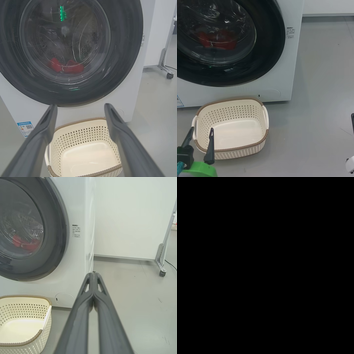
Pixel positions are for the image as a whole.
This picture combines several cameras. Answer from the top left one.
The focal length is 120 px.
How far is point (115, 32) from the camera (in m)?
0.375
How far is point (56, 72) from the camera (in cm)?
46.0
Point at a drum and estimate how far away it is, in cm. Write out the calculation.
Pixel: (88, 44)
Edge pixels: (21, 41), (109, 42)
Size in the image = √((109 − 21)² + (42 − 41)²) = 88 px
True size ≈ 28.9 cm
Distance from the camera = focal length × true size / size in the image = 120 × 28.9 / 88 = 39.4 cm
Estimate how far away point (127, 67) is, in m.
0.405
